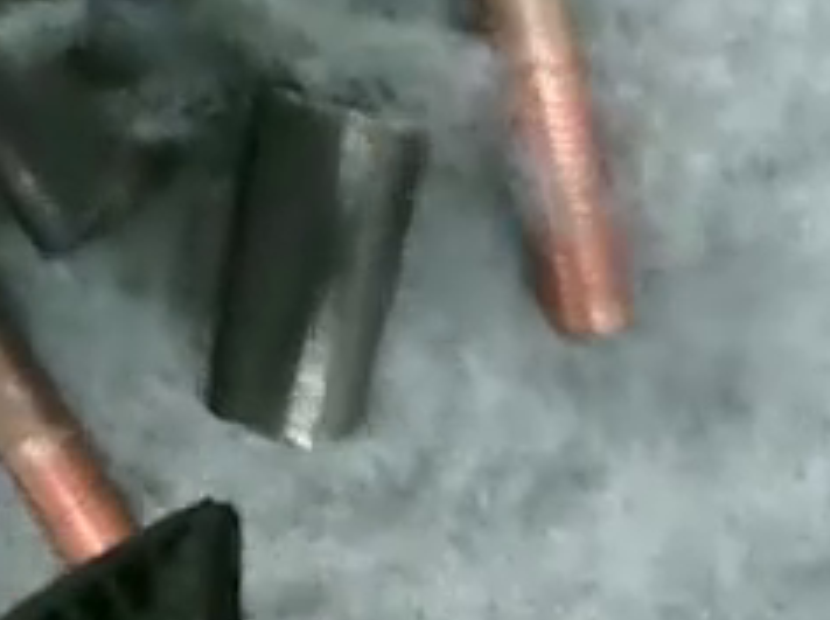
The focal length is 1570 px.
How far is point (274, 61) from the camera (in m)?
0.16
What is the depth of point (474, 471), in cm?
16.6
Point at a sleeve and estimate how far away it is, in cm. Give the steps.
Pixel: (313, 257)
Endpoints: (273, 437), (345, 102)
Size in the image = √((345 - 273)² + (437 - 102)²) = 343 px
Actual size ≈ 3.4 cm
Depth = focal length × actual size / size in the image = 1570 × 3.4 / 343 = 15.6 cm
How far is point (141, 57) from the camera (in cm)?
16.7
